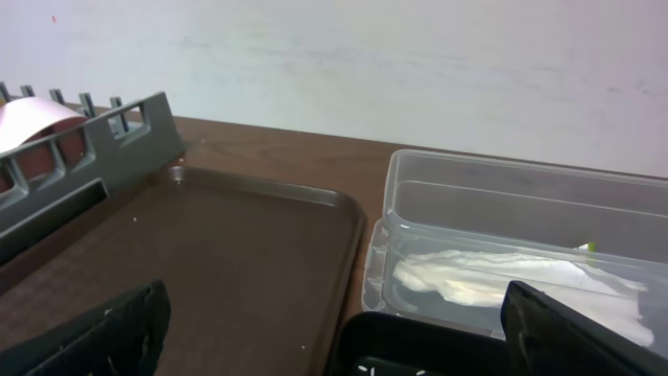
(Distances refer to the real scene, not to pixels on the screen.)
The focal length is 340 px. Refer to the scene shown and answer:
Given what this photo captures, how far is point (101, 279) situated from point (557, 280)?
401mm

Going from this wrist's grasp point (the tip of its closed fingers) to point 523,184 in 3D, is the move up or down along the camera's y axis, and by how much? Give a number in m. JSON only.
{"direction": "up", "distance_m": 0.037}

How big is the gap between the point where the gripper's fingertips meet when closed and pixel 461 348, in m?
0.190

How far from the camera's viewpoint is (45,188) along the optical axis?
0.339 m

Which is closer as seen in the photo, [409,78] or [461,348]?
[461,348]

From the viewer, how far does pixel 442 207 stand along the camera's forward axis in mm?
362

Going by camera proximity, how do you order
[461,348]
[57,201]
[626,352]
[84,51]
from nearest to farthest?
[626,352] < [461,348] < [57,201] < [84,51]

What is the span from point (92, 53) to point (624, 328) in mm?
878

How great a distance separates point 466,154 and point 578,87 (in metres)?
0.188

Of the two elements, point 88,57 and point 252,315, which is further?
point 88,57

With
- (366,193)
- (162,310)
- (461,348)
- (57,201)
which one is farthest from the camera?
(366,193)

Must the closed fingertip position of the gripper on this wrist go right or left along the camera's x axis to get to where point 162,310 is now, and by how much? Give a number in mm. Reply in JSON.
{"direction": "left", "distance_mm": 46}

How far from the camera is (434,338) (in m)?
0.241

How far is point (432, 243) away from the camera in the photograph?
30.1 cm

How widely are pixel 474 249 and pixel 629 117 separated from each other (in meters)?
0.425

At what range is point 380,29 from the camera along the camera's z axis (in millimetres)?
530

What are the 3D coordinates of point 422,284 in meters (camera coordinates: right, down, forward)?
(0.080, 0.086, 0.295)

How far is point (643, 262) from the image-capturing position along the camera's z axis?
0.345 m

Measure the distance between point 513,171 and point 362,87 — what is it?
0.320 m

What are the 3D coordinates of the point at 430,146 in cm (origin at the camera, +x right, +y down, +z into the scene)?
(17.7, -7.0, 60.2)

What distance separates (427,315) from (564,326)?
0.757 ft

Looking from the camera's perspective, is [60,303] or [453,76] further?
[453,76]

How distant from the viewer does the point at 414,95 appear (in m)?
0.565

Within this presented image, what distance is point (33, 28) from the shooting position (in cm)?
65.5

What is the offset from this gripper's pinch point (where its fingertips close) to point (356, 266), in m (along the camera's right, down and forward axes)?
(0.026, 0.046, 0.245)

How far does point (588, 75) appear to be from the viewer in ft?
1.637

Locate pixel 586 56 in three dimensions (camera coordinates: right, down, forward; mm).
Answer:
(372, -189, 489)
